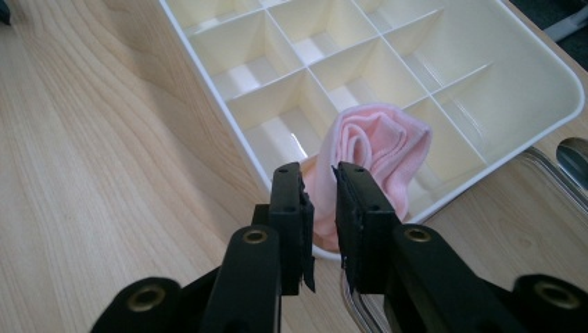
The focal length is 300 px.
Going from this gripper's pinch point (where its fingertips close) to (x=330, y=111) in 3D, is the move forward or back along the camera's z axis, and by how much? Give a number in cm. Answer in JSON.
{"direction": "forward", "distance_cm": 8.8}

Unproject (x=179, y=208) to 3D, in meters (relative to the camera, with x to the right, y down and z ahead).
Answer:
(-0.079, 0.029, 0.209)

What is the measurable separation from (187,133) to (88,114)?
0.077 m

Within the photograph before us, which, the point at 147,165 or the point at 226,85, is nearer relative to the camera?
the point at 147,165

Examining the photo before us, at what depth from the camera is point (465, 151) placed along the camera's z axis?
0.196 m

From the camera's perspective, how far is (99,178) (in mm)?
212

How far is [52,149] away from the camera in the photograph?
0.216 metres

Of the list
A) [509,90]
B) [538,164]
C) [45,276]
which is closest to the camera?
[45,276]

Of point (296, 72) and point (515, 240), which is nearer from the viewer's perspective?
point (296, 72)

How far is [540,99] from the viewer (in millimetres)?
197

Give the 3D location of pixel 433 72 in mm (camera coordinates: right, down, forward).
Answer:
(122, -82, 260)

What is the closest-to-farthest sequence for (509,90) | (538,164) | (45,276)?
(45,276) < (509,90) < (538,164)

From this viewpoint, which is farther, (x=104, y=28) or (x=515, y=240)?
(x=104, y=28)

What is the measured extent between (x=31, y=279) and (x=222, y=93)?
0.176 m

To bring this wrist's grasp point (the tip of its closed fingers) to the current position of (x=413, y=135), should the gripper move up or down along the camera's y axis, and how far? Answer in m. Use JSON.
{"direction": "up", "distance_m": 0.023}

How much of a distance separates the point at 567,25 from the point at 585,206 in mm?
1315

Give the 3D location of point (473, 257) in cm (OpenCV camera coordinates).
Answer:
(13.0, 6.5, 21.5)

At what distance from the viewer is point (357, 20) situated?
22.8 centimetres

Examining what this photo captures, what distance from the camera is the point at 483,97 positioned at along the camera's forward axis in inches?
9.13

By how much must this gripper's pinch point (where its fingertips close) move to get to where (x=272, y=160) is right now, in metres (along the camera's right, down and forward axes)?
(-0.024, -0.014, 0.112)

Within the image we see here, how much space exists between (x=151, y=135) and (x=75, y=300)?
11.8cm

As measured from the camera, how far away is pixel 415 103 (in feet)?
0.651

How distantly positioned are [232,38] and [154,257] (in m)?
0.163

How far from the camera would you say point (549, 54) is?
0.605 feet

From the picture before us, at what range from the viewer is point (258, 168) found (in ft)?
0.464

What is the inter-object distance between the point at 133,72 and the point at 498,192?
0.306 m

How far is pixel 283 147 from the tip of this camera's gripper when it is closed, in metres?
0.120
